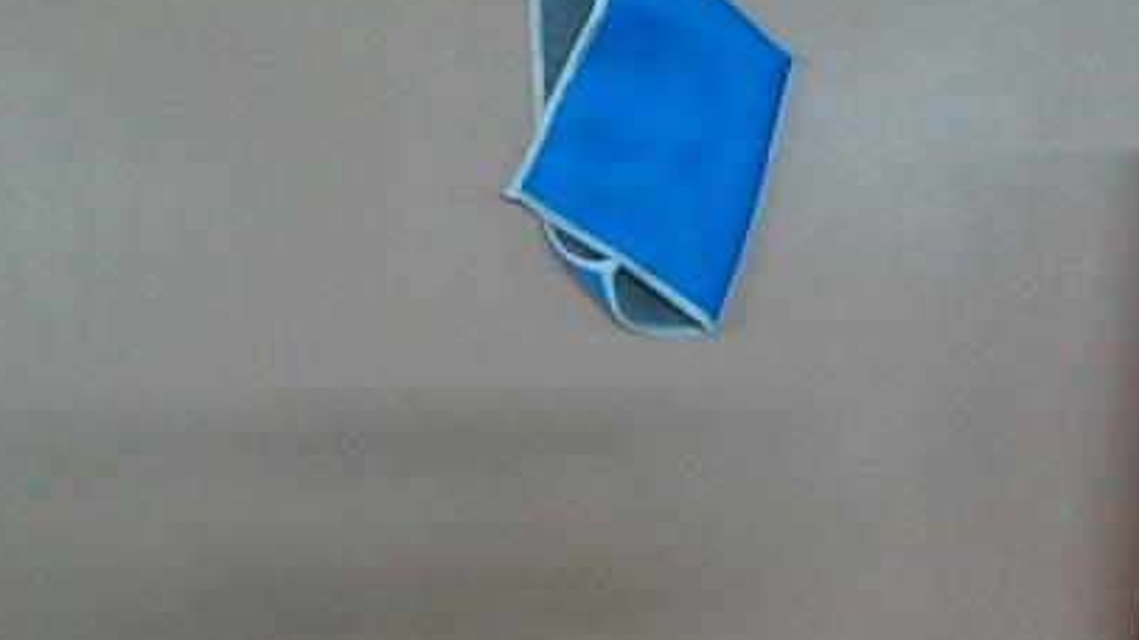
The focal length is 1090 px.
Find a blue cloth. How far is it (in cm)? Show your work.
Pixel: (660, 85)
Endpoints: (538, 107), (776, 118)
Size in the image = sqrt((776 - 538)^2 + (118 - 107)^2) = 238 px
Physical size: about 12.6 cm
Depth = focal length * physical size / size in the image = 1090 * 12.6 / 238 = 57.7 cm
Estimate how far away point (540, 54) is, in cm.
57.2
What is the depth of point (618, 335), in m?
0.604
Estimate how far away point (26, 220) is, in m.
0.591
